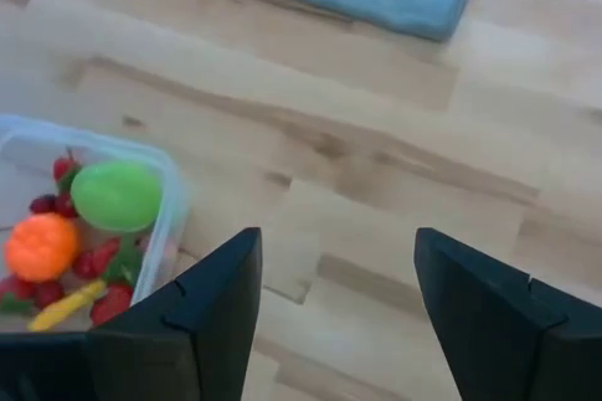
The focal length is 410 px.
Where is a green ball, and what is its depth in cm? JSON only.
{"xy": [116, 189], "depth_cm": 29.1}
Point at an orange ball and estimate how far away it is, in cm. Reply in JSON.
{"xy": [41, 247], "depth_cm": 29.9}
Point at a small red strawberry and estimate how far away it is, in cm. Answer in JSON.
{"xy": [49, 291], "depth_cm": 31.0}
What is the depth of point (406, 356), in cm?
28.8
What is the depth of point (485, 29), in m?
0.33
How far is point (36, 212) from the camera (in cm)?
33.0
